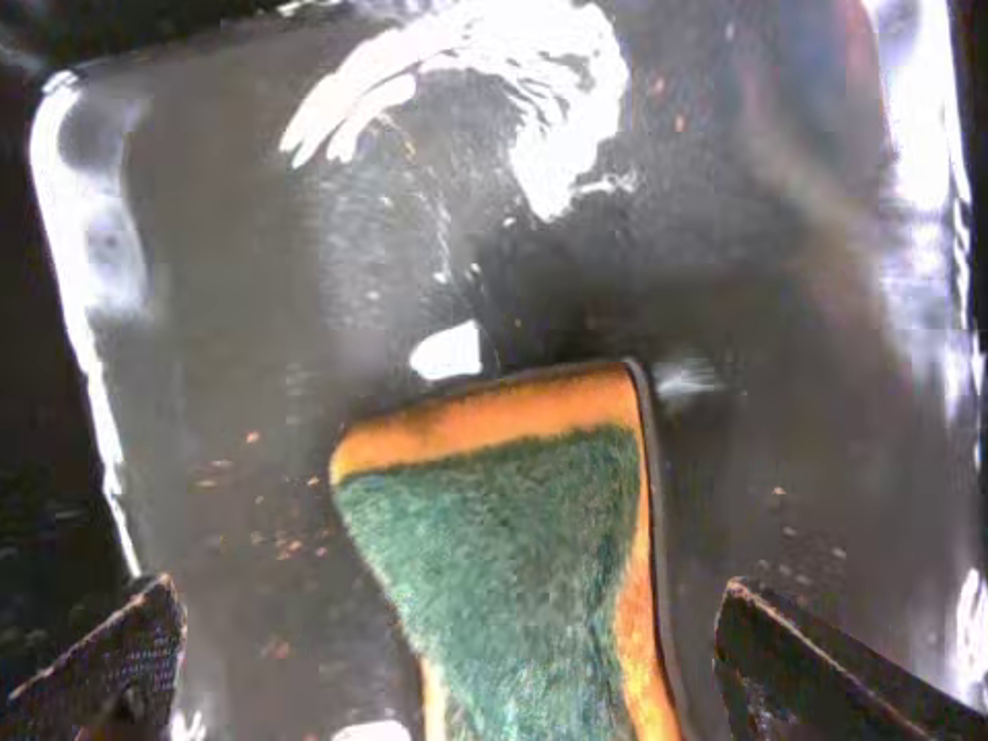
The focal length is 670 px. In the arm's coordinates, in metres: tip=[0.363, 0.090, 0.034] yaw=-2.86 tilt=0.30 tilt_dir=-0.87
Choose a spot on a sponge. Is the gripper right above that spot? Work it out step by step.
Sponge: at (488, 484)
Where the gripper would land: (454, 568)
Offset right in the picture ≈ 0.005 m
Offset up in the picture ≈ 0.013 m
Picture right, in the arm's axes = (cos(yaw), sin(yaw)) = (cos(-2.86), sin(-2.86)) = (-0.961, -0.278)
Picture up, in the arm's axes = (-sin(yaw), cos(yaw)) = (0.278, -0.961)
Move = offset right · picture right + offset up · picture up = 0.005 · (-0.961, -0.278) + 0.013 · (0.278, -0.961) = (-0.001, -0.014) m
Goal = tip + move = (0.363, 0.090) + (-0.001, -0.014) = (0.362, 0.076) m
Distance to move = √((-0.001)² + (-0.014)²) = 0.014 m
Lined up (within 0.02 m)? 0.014 < 0.02, so yes
